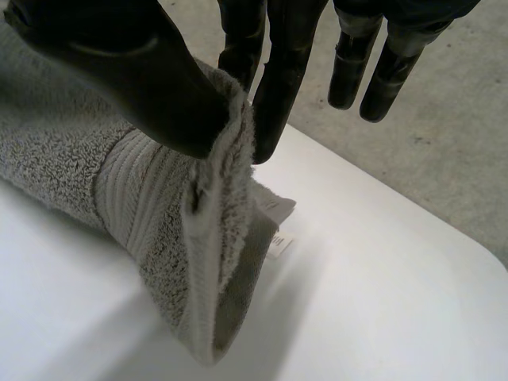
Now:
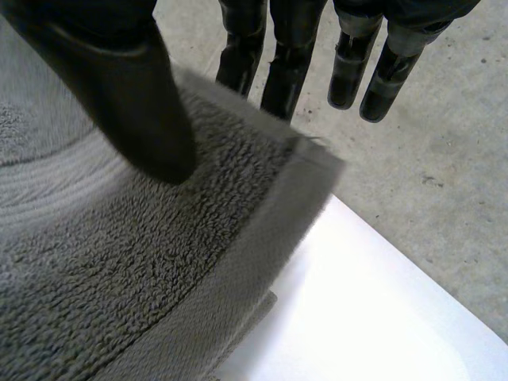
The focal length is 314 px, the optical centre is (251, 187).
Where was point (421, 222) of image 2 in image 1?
[417, 172]
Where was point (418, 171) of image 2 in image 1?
[410, 135]
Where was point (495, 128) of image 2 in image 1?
[463, 95]
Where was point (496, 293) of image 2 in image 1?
[477, 215]
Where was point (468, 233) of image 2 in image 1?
[453, 175]
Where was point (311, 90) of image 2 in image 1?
[320, 83]
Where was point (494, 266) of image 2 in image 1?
[474, 196]
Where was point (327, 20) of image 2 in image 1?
[325, 26]
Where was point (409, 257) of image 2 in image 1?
[412, 199]
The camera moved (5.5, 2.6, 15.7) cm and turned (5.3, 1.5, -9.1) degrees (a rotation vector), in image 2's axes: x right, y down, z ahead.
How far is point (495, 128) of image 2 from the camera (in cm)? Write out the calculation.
In image 1: (463, 95)
Lens distortion: small
With the camera's turn undone = (463, 95) rotated by (-5.3, -1.5, 9.1) degrees = (457, 159)
Parallax in x = 457 - 495 = -38 px
Pixels from centre = 457 - 251 = 206 px
Depth = (focal length × move right - pixels from centre × move ahead) / parallax = (314 × 5.5 - 206 × 15.7) / (-38) = (1727 - 3234.2) / (-38) = -1507.2 / (-38) = 39.7 cm
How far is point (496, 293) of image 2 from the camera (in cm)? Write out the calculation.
In image 1: (477, 215)
Lens distortion: small
With the camera's turn undone = (477, 215) rotated by (-5.3, -1.5, 9.1) degrees = (459, 279)
Parallax in x = 459 - 496 = -37 px
Pixels from centre = 459 - 251 = 208 px
Depth = (focal length × move right - pixels from centre × move ahead) / parallax = (314 × 5.5 - 208 × 15.7) / (-37) = (1727 - 3265.6) / (-37) = -1538.6 / (-37) = 41.6 cm
